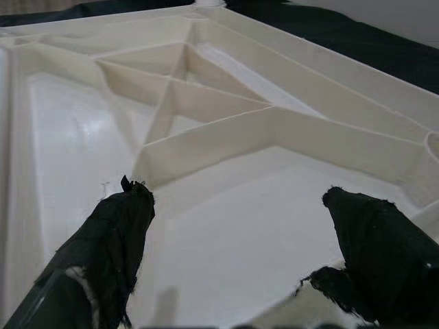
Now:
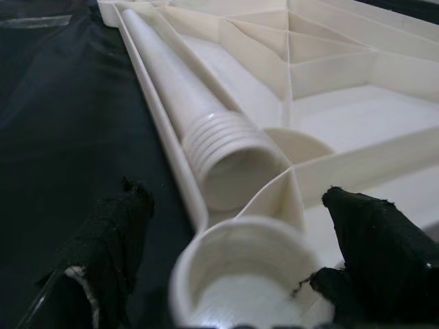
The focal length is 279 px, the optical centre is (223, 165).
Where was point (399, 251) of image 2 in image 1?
on the gripper
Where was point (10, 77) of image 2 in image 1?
out of view
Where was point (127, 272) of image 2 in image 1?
on the gripper
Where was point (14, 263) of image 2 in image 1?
out of view
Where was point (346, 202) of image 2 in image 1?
on the gripper
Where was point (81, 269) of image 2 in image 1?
on the gripper
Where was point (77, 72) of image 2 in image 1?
out of view
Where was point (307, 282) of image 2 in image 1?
on the gripper
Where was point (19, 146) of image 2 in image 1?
out of view
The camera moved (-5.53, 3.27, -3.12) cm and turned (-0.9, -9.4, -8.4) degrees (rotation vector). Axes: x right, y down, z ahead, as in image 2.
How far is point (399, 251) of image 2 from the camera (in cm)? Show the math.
Match in image 1: it moves with the camera, so can't triangulate
Depth ~ 6.5 cm
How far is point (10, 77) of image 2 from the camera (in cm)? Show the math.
Match in image 1: out of view, so can't triangulate
Depth ~ 29.9 cm
